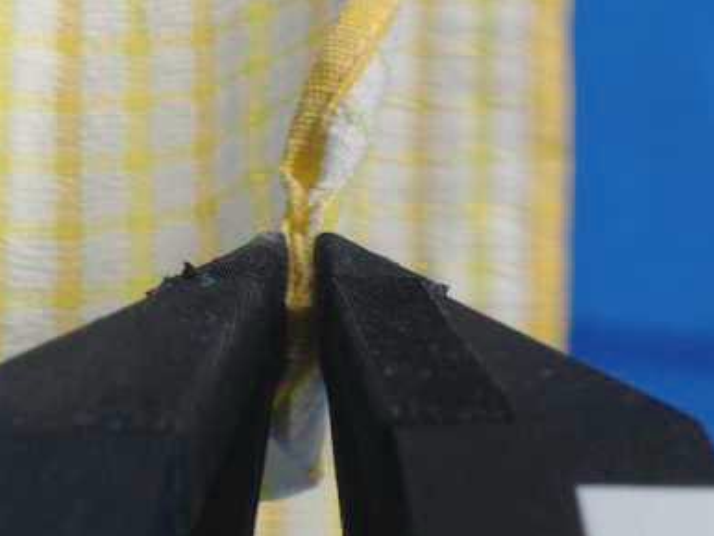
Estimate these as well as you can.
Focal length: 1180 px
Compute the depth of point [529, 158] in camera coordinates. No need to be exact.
25 centimeters
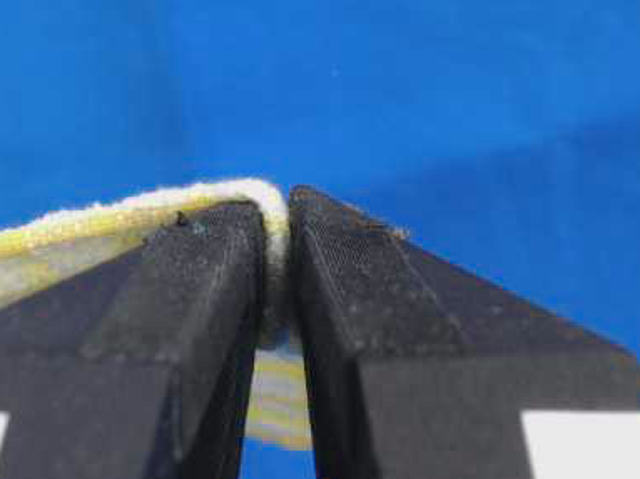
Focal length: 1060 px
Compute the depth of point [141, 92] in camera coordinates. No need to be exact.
34 centimeters
